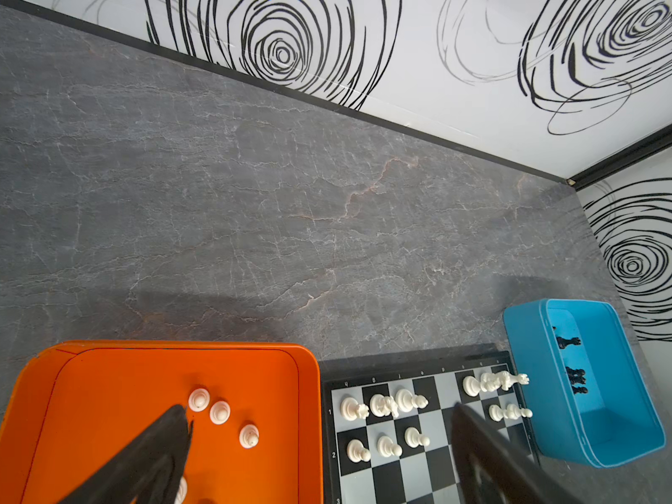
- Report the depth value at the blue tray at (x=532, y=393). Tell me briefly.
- Its depth is about 38.2 centimetres.
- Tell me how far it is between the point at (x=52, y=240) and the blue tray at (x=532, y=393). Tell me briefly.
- Roughly 54.7 centimetres.
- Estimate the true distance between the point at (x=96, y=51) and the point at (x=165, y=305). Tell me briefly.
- roughly 26.9 centimetres
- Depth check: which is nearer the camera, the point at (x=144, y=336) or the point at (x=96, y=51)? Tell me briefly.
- I'd say the point at (x=144, y=336).
